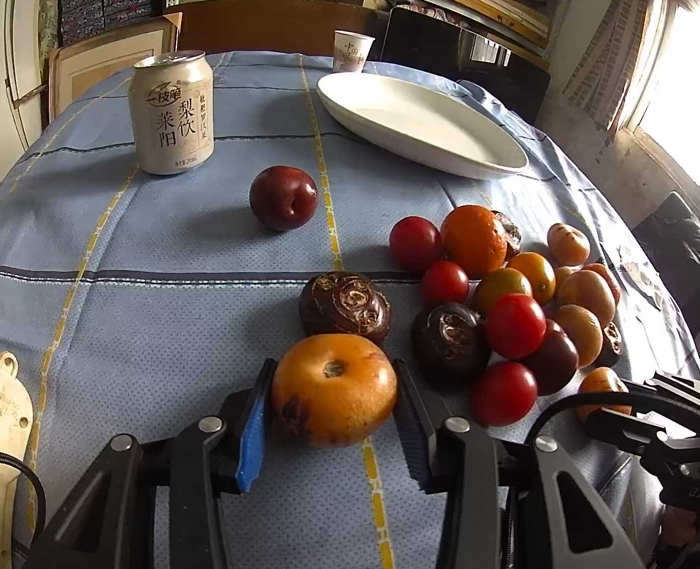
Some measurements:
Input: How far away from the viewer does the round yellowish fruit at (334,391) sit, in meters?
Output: 0.091 meters.
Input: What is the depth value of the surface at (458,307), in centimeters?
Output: 14.5 centimeters.
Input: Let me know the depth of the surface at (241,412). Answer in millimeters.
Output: 80 millimeters.
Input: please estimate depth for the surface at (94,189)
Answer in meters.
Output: 0.168 meters.
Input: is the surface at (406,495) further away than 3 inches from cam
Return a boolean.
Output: True
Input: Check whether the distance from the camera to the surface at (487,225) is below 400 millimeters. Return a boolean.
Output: True
